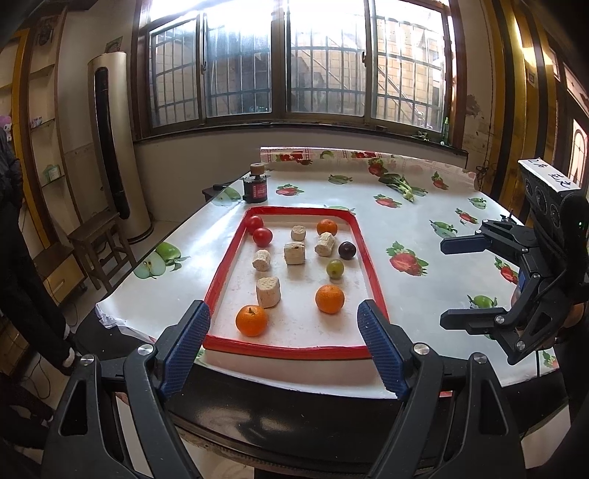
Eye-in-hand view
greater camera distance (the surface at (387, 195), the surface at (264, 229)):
The surface at (387, 195)
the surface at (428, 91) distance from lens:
116cm
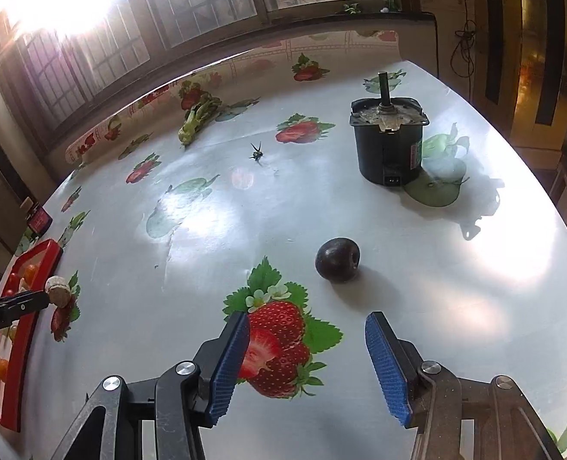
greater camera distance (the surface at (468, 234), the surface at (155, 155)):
The surface at (155, 155)
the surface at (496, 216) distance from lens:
14cm
